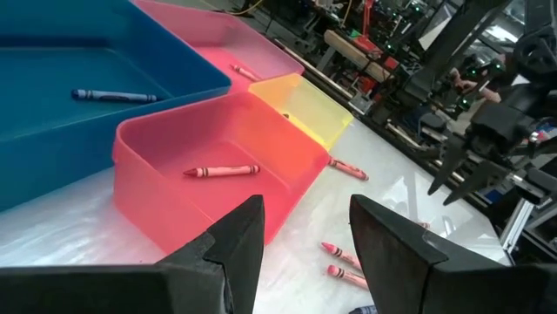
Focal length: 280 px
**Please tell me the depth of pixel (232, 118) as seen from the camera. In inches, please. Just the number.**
13.4

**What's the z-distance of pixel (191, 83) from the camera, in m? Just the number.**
0.357

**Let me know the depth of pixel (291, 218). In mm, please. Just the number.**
318

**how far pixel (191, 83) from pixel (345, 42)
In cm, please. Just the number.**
175.2

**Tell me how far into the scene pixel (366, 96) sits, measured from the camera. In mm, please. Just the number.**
770

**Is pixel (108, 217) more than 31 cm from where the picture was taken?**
No

